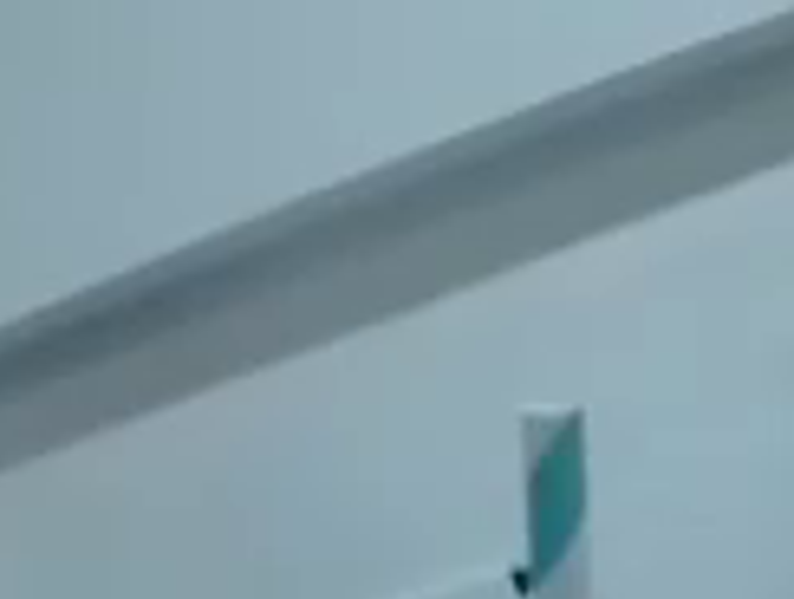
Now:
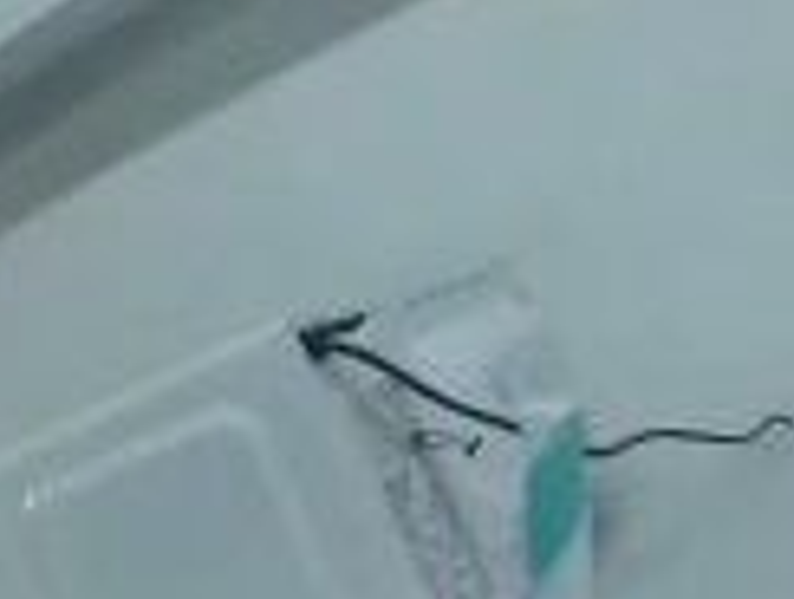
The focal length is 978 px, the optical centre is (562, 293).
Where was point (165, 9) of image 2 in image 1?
[214, 279]
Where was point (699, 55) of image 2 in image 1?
[684, 360]
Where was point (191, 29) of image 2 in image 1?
[238, 299]
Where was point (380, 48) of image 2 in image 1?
[413, 335]
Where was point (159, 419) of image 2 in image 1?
out of view
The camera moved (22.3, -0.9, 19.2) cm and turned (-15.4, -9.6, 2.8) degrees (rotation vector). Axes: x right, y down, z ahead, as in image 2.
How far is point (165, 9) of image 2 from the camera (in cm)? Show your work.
Match in image 1: (214, 279)
Lens distortion: too large to triangulate
Depth ≈ 114.2 cm
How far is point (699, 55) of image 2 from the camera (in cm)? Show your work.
Match in image 1: (684, 360)
Lens distortion: small
Without the rotation = (684, 360) rotated by (15.4, 9.6, -2.8) degrees = (857, 81)
Parallax in x = 857 - 699 = 158 px
Pixels from centre = 857 - 562 = 295 px
Depth = (focal length · move right - pixels from centre · move ahead) / parallax = (978 · 22.3 - 295 · 19.2) / 158 = (21809.4 - 5664) / 158 = 16145.4 / 158 = 102.2 cm
